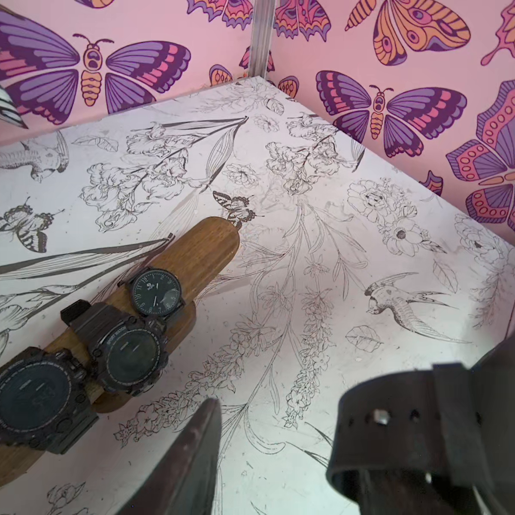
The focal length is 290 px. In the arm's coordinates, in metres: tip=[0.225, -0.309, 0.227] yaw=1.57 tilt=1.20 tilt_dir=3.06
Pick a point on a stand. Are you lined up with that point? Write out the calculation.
Stand: pixel (202, 250)
Where the gripper would land if lowered vertically: (238, 484)
Error right in the image ≈ -0.062 m
Error up in the image ≈ 0.169 m
Image right, in the arm's axes = (cos(yaw), sin(yaw)) = (cos(1.57), sin(1.57)) = (0.001, 1.000)
Image up, in the arm's axes = (-sin(yaw), cos(yaw)) = (-1.000, 0.001)
Move = error right * image right + error up * image up = -0.062 * (0.001, 1.000) + 0.169 * (-1.000, 0.001) = (-0.169, -0.062) m
New position = tip + move = (0.225, -0.309) + (-0.169, -0.062) = (0.056, -0.371) m
Length of the move = sqrt((-0.169)^2 + (-0.062)^2) = 0.180 m
Lined up (within 0.02 m)? 0.180 >= 0.02, so no
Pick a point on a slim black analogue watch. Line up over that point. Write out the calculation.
Slim black analogue watch: pixel (157, 293)
Where the gripper would land if lowered vertically: (238, 484)
Error right in the image ≈ -0.089 m
Error up in the image ≈ 0.115 m
Image right, in the arm's axes = (cos(yaw), sin(yaw)) = (cos(1.57), sin(1.57)) = (0.001, 1.000)
Image up, in the arm's axes = (-sin(yaw), cos(yaw)) = (-1.000, 0.001)
Move = error right * image right + error up * image up = -0.089 * (0.001, 1.000) + 0.115 * (-1.000, 0.001) = (-0.115, -0.089) m
New position = tip + move = (0.225, -0.309) + (-0.115, -0.089) = (0.110, -0.398) m
Length of the move = sqrt((-0.115)^2 + (-0.089)^2) = 0.145 m
Lined up already (within 0.02 m)? 0.145 >= 0.02, so no
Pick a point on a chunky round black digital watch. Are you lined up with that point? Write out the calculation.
Chunky round black digital watch: pixel (128, 357)
Where the gripper would land if lowered vertically: (238, 484)
Error right in the image ≈ -0.094 m
Error up in the image ≈ 0.061 m
Image right, in the arm's axes = (cos(yaw), sin(yaw)) = (cos(1.57), sin(1.57)) = (0.001, 1.000)
Image up, in the arm's axes = (-sin(yaw), cos(yaw)) = (-1.000, 0.001)
Move = error right * image right + error up * image up = -0.094 * (0.001, 1.000) + 0.061 * (-1.000, 0.001) = (-0.061, -0.094) m
New position = tip + move = (0.225, -0.309) + (-0.061, -0.094) = (0.164, -0.403) m
Length of the move = sqrt((-0.061)^2 + (-0.094)^2) = 0.112 m
Lined up (within 0.02 m)? 0.112 >= 0.02, so no
